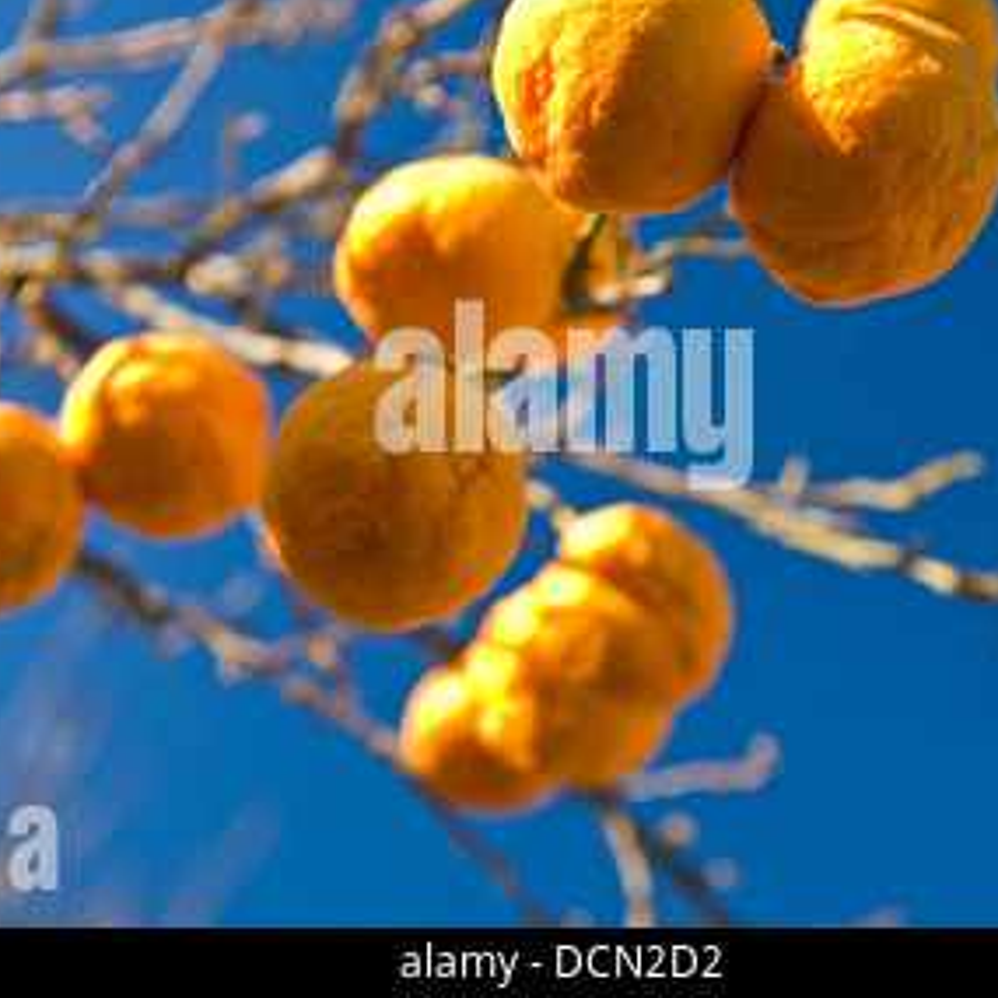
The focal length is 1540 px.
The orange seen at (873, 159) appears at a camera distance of 37.9 centimetres.
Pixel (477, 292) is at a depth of 48.9 centimetres.
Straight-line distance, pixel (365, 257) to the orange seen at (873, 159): 18.9 centimetres.
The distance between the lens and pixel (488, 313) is 49.3 centimetres.
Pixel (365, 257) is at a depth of 50.5 centimetres.
